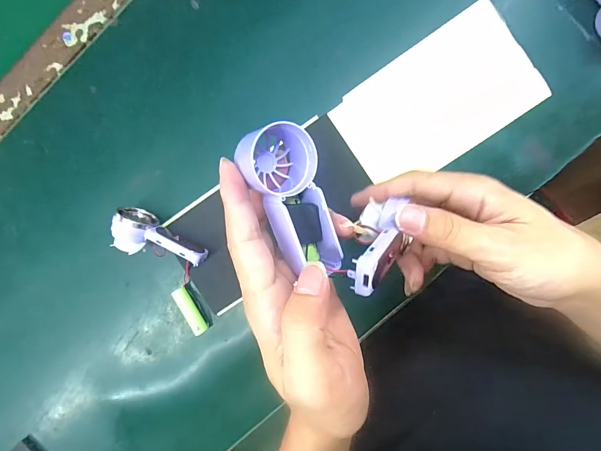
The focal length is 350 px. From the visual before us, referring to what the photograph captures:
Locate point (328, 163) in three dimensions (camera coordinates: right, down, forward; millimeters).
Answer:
(27, -60, 334)

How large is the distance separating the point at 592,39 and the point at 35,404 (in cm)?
67.1

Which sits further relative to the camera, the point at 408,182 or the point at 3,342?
the point at 3,342

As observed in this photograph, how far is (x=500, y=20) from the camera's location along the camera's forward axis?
1.025 ft

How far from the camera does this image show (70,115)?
356mm

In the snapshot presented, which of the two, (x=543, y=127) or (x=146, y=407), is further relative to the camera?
(x=146, y=407)

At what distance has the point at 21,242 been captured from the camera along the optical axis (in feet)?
1.251

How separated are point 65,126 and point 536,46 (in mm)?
461

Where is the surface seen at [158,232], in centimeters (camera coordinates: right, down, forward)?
(-13.5, 0.6, 33.1)

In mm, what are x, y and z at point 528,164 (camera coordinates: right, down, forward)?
(205, -55, 312)

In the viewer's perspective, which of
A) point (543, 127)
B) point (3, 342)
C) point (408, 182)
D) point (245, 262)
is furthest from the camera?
point (3, 342)

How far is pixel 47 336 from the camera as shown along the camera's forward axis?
382 mm

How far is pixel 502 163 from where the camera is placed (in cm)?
31.6

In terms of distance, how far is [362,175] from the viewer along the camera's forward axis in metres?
0.328

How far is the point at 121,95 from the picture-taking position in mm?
354

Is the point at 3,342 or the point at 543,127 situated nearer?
the point at 543,127

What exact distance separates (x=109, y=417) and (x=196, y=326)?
151mm

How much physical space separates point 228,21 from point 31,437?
0.499m

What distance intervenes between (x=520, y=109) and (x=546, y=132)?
31 mm

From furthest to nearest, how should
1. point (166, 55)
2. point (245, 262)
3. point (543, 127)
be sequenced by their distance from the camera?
point (166, 55), point (543, 127), point (245, 262)

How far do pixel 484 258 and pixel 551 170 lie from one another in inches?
6.76

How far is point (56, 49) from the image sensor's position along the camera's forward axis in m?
0.353

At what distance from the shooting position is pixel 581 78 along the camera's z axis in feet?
1.024
